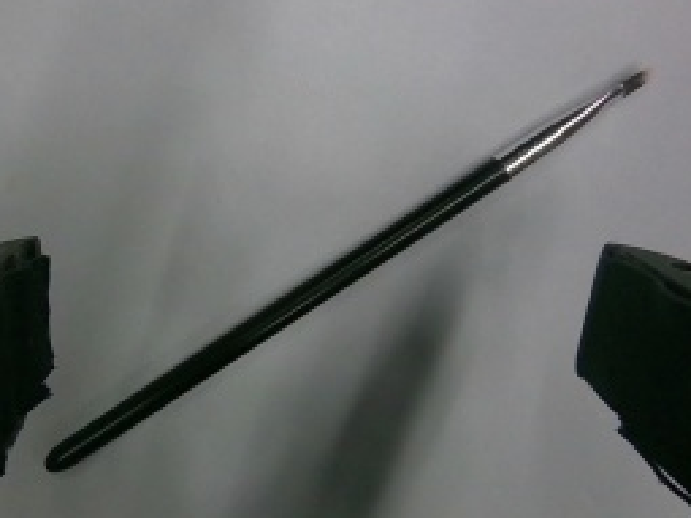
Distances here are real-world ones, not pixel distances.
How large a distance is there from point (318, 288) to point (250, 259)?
0.63 inches

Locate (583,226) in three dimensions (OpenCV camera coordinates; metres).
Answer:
(0.051, -0.007, 0.137)

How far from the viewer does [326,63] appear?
12.6cm

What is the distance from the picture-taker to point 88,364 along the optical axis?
0.12m

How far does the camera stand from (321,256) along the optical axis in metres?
0.13

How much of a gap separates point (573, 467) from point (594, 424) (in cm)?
1.1

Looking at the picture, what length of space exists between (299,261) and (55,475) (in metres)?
0.07

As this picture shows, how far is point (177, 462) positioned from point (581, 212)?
0.343 feet

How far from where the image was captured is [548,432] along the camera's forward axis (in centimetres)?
13.9

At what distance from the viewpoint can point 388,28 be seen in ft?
0.42

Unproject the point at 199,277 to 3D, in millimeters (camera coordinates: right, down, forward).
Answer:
(-32, 4, 126)

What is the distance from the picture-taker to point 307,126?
0.13 meters

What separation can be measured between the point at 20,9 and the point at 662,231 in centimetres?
14.8

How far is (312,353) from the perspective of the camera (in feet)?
0.43

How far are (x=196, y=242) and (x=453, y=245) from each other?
0.184 ft

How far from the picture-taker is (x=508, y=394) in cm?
13.7

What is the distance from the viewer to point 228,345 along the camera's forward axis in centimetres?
12.6

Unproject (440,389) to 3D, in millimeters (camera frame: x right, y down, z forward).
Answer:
(20, 29, 135)

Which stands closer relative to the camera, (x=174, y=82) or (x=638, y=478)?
(x=174, y=82)
